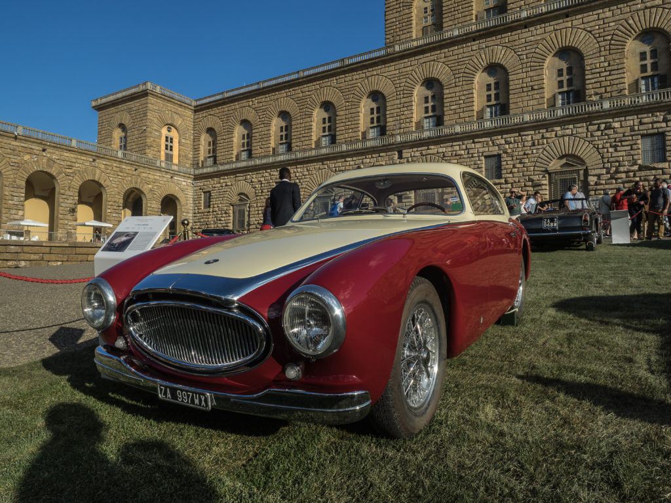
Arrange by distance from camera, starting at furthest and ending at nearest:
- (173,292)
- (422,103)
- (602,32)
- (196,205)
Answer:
(196,205), (422,103), (602,32), (173,292)

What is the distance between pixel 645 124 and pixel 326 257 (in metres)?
20.2

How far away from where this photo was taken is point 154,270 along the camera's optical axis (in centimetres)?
254

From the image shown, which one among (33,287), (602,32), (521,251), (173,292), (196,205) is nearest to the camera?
(173,292)

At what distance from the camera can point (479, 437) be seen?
1861 millimetres

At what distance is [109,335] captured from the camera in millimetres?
2273

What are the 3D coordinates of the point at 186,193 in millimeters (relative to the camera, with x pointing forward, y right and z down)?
(29953, -11177, -4348)

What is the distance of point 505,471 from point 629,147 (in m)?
19.9

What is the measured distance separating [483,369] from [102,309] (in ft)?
7.95

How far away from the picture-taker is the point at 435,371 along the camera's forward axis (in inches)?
84.2

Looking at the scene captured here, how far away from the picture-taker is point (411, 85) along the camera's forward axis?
22625 millimetres

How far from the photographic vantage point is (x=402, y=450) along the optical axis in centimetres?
178

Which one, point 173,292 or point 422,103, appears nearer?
point 173,292

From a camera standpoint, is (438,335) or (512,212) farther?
(512,212)

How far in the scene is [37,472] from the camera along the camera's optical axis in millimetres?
1694

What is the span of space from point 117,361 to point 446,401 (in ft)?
5.85

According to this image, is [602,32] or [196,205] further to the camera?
[196,205]

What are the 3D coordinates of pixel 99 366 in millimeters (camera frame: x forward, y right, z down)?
(2180, -1285, 627)

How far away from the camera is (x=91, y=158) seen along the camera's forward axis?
79.4 feet

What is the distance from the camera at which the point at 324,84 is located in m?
25.7

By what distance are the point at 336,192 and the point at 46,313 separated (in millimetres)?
4016

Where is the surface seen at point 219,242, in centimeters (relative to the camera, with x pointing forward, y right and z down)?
(301, -88, -7)

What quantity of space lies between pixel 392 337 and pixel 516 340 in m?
2.05
